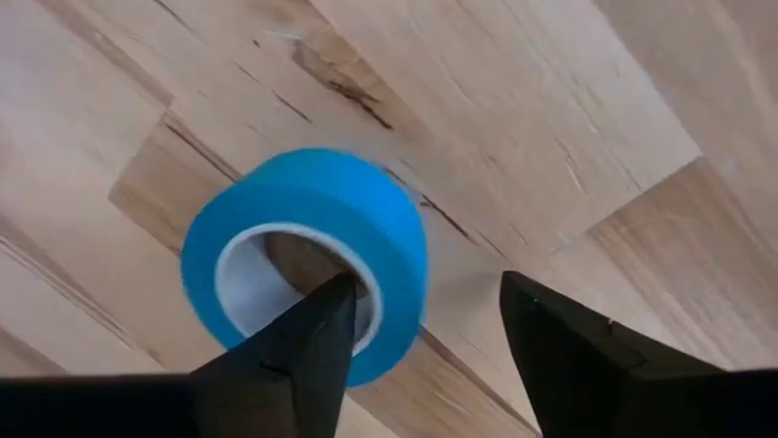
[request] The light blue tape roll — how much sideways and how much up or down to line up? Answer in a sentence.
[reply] The planar move that aligns the end effector with the light blue tape roll is 29 mm to the left and 30 mm up.
